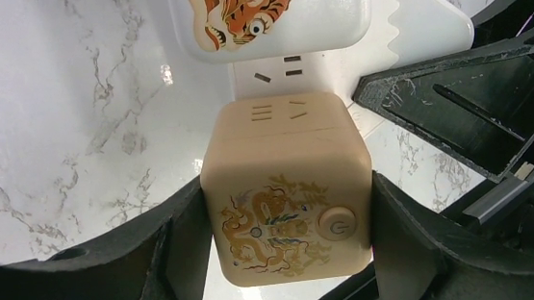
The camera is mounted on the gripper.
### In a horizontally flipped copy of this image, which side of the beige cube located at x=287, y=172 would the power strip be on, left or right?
left

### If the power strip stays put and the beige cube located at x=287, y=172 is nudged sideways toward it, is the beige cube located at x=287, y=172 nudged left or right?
right

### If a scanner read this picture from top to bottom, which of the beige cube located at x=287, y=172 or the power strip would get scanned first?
the power strip

